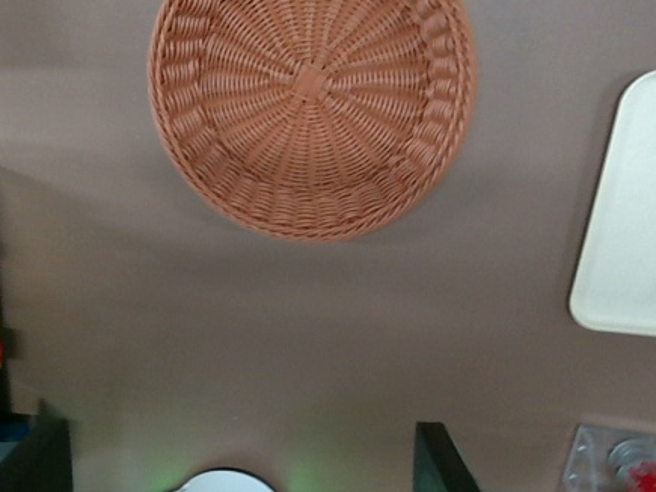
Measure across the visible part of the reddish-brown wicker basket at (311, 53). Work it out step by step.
Actual size: about 28.7 cm
Edges: (150, 72), (474, 72)
Size in the image = 474 - 150 = 324 px
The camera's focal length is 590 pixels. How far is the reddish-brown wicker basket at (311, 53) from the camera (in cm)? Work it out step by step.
Depth = focal length * actual size / size in the image = 590 * 28.7 / 324 = 52.3 cm
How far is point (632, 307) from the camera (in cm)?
60.8
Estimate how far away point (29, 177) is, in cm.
64.5
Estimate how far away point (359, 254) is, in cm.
62.8
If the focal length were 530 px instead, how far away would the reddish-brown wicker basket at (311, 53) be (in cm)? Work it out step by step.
Depth = focal length * actual size / size in the image = 530 * 28.7 / 324 = 46.9 cm
